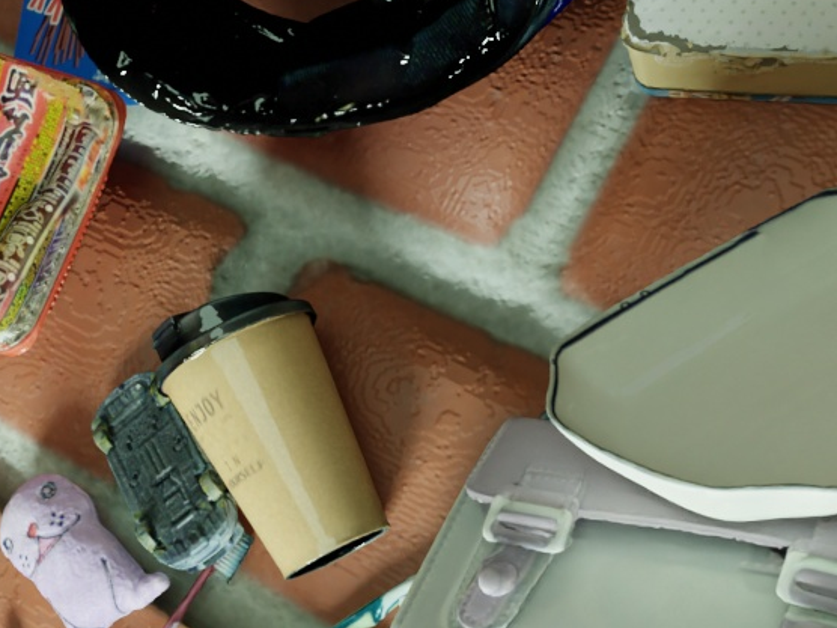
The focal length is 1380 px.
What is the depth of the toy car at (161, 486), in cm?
75.8
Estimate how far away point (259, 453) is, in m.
0.669
